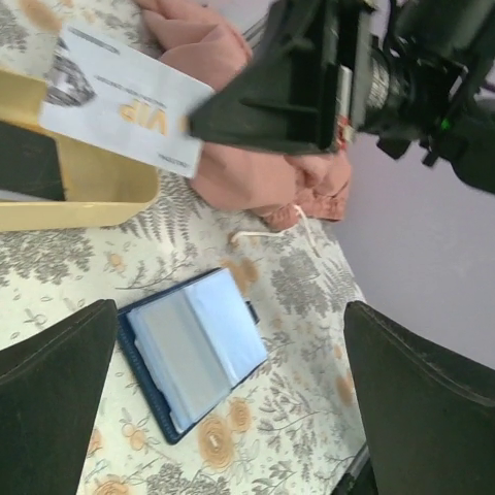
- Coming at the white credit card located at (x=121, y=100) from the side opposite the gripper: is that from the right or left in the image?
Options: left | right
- left
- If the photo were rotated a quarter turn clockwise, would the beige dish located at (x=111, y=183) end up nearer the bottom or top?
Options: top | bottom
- top
